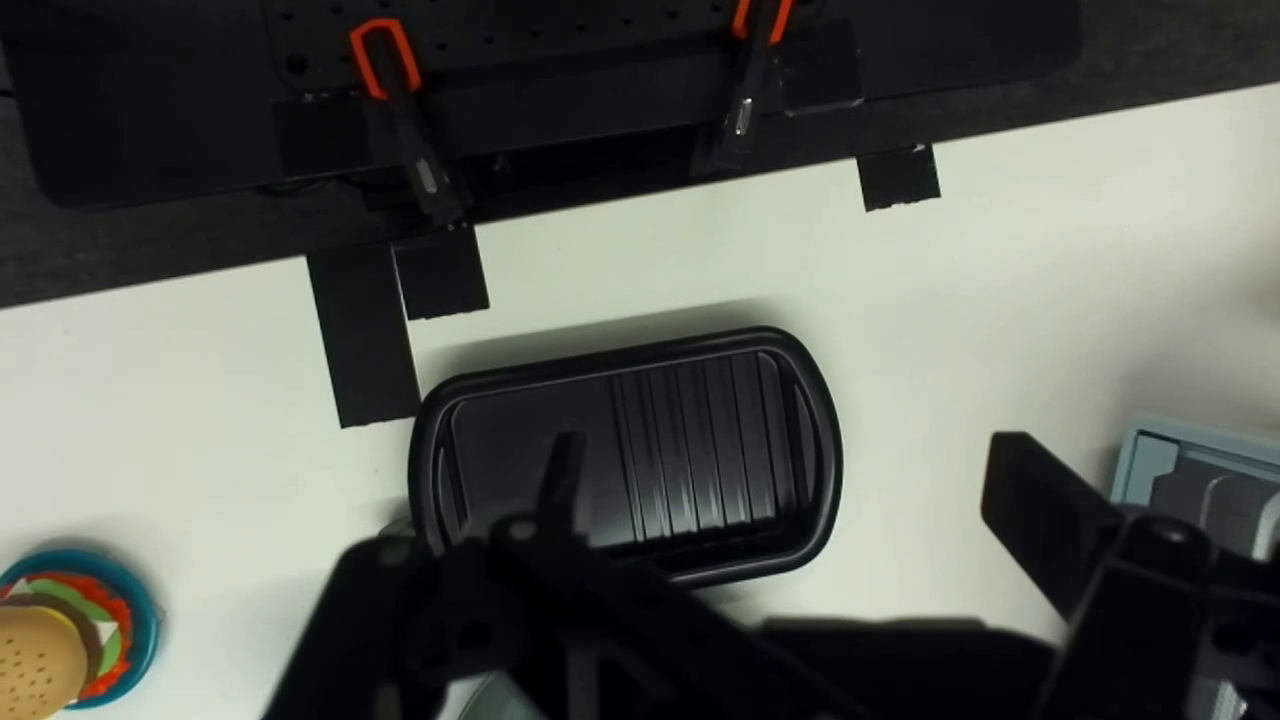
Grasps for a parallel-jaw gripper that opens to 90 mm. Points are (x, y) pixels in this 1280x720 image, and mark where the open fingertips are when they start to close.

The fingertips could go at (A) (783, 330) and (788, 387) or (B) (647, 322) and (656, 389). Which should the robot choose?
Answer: B

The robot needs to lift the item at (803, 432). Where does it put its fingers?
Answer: [[606, 331], [615, 388]]

